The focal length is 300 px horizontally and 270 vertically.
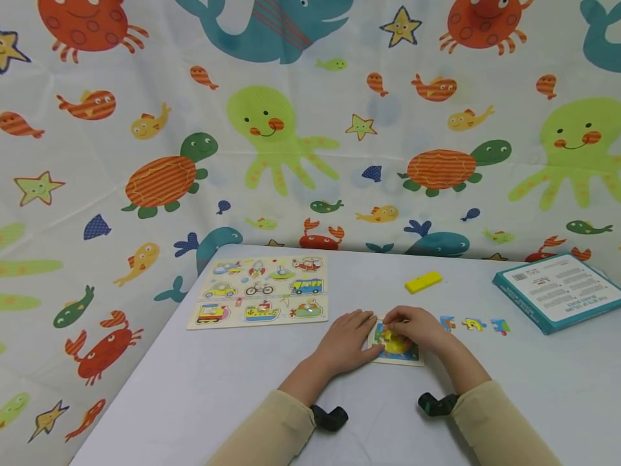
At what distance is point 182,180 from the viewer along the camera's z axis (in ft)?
2.341

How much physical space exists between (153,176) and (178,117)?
142mm

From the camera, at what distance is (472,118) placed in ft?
1.841

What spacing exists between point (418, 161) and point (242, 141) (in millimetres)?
390

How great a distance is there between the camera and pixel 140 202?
663 millimetres

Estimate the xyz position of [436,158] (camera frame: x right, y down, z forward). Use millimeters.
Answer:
(276, -181, 635)

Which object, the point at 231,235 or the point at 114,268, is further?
the point at 231,235

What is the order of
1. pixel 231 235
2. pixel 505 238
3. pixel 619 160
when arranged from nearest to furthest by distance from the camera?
pixel 619 160 → pixel 505 238 → pixel 231 235

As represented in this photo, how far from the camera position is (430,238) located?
79.7cm

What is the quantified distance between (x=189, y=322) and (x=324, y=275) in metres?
0.316

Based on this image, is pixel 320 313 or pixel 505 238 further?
pixel 505 238

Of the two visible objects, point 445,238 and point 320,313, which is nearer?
point 320,313

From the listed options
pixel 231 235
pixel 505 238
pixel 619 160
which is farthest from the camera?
pixel 231 235

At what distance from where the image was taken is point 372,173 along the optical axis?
68.6 cm

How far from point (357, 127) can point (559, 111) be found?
38.1 cm

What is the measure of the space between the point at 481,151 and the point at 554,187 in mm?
193

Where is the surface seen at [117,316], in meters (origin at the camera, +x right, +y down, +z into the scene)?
(-0.395, 0.192, 0.682)

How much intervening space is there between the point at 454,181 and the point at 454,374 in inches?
17.45

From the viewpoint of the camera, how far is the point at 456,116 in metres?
0.566

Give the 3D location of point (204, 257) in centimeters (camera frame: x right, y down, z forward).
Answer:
(-28.0, 7.4, 85.4)

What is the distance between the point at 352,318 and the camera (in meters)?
0.613

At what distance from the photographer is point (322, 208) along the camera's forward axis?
0.790 metres

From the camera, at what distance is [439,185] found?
679mm
